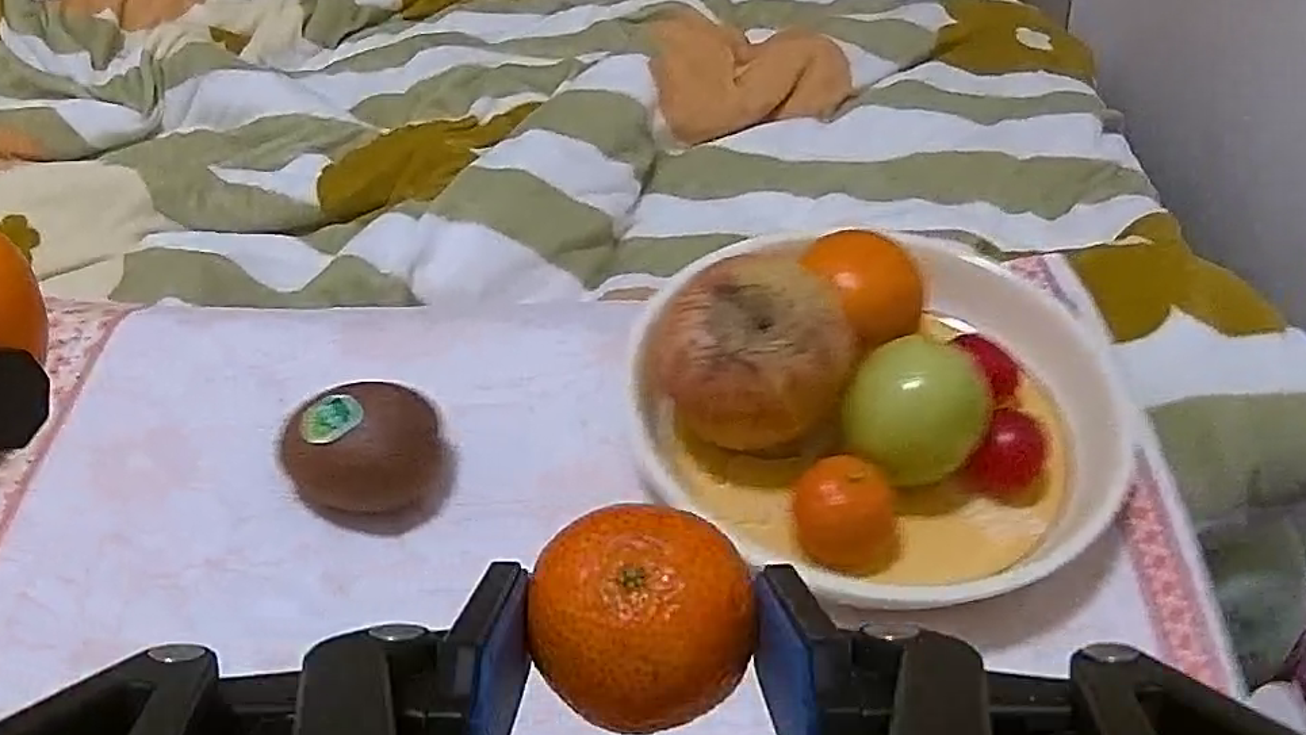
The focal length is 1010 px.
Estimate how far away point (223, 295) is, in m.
0.745
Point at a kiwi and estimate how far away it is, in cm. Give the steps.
Pixel: (362, 447)
Opposite edges: (278, 455), (451, 455)
Size in the image = 451 - 278 = 173 px
Physical size ≈ 6.5 cm
Distance = focal length × physical size / size in the image = 1010 × 6.5 / 173 = 37.9 cm
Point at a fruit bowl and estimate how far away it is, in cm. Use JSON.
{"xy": [1096, 451], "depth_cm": 36.2}
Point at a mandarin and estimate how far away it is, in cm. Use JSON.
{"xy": [643, 616], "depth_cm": 12.3}
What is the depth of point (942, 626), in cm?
32.5
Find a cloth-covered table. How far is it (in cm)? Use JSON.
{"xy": [190, 546], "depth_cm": 35.3}
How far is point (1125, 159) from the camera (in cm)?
88.3
